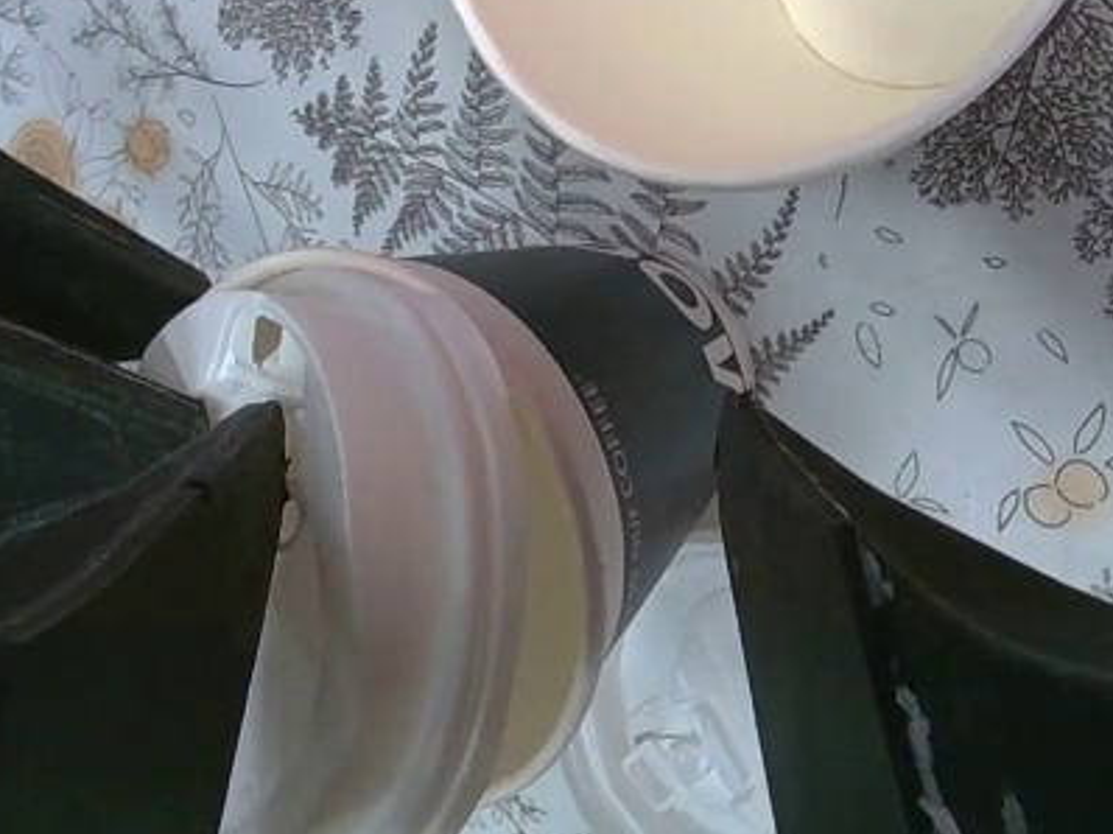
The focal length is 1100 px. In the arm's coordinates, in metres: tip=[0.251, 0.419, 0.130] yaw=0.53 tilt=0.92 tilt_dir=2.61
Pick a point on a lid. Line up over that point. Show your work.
Lid: pixel (661, 762)
Where the gripper would land: (499, 427)
Offset right in the image: about -0.026 m (measured in the arm's xy plane; from this camera angle, the point appears right of the landing spot)
Offset up in the image: about -0.108 m
Image right, in the arm's axes = (cos(yaw), sin(yaw)) = (cos(0.53), sin(0.53)) = (0.863, 0.506)
Image up, in the arm's axes = (-sin(yaw), cos(yaw)) = (-0.506, 0.863)
Move = offset right * image right + offset up * image up = -0.026 * (0.863, 0.506) + (-0.108) * (-0.506, 0.863) = (0.032, -0.106) m
Target = tip + move = (0.251, 0.419) + (0.032, -0.106) = (0.283, 0.313) m
Length of the move = sqrt(0.032^2 + (-0.106)^2) = 0.111 m
Lined up already (within 0.02 m)? 0.111 >= 0.02, so no
